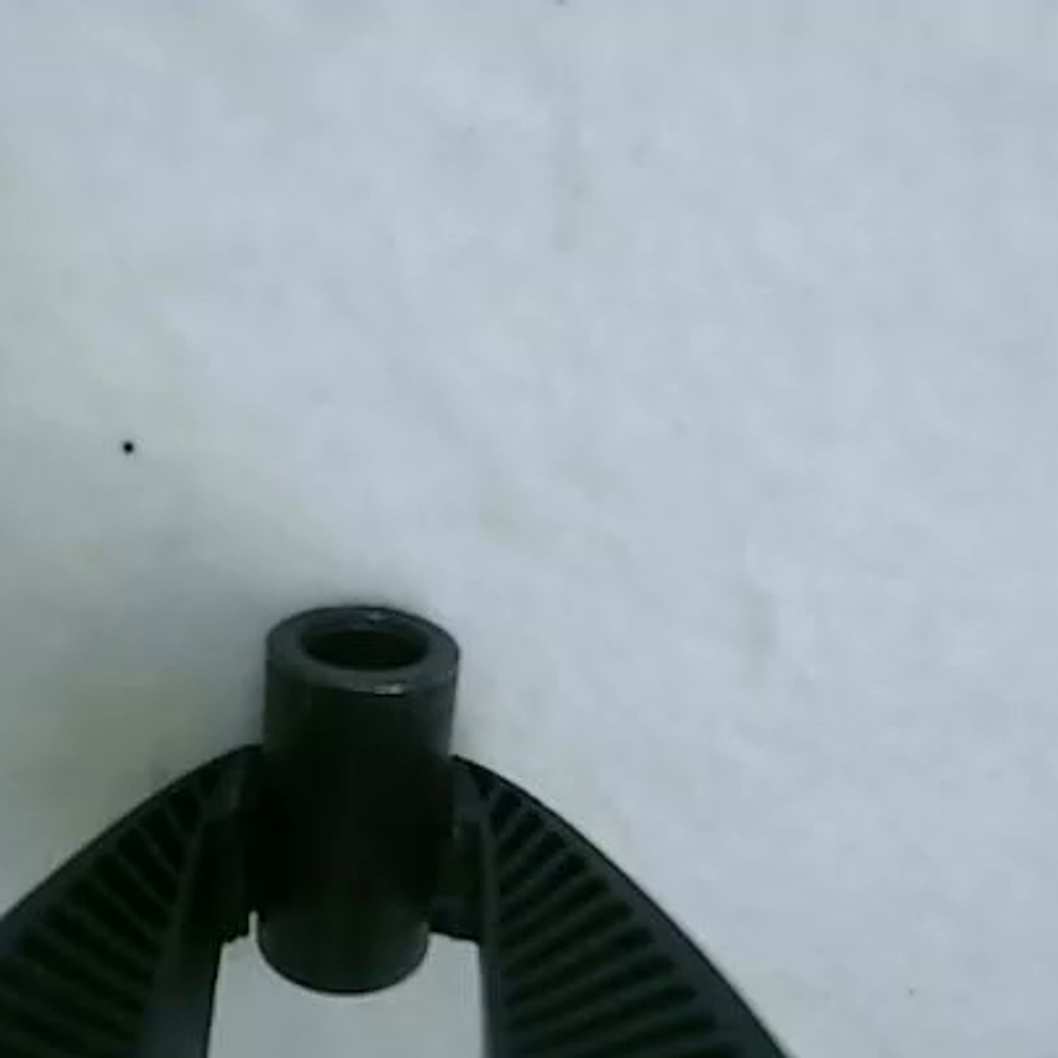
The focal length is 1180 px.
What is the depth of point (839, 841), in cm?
16.1
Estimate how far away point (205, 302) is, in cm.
13.2
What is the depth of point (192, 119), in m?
0.124
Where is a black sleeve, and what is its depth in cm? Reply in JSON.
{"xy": [357, 705], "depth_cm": 12.3}
